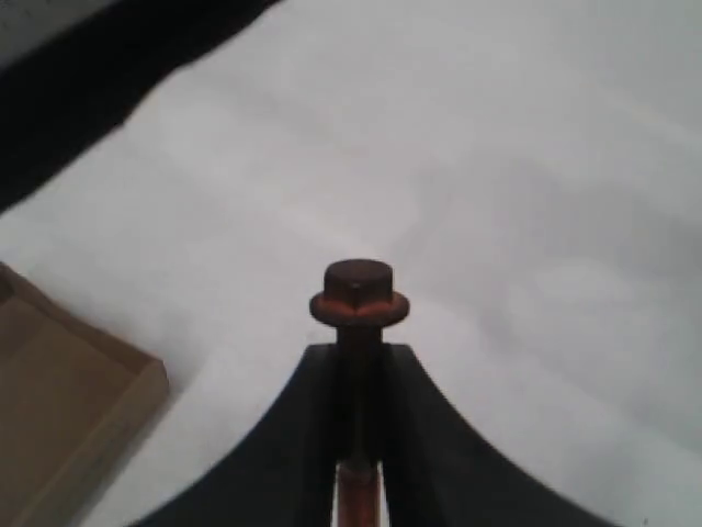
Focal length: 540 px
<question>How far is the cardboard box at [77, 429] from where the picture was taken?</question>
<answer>About 13.6in.</answer>
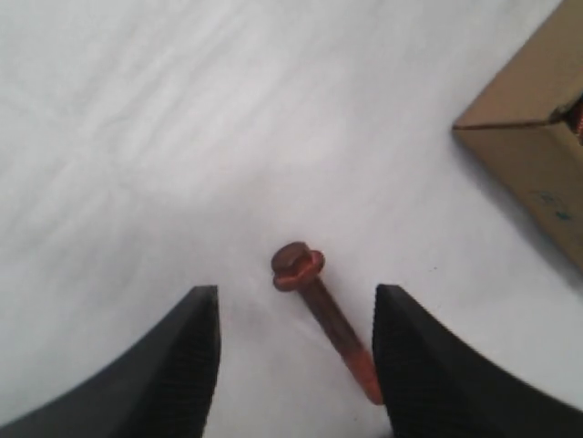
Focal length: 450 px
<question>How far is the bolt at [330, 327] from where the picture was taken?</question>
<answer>About 6.5in.</answer>
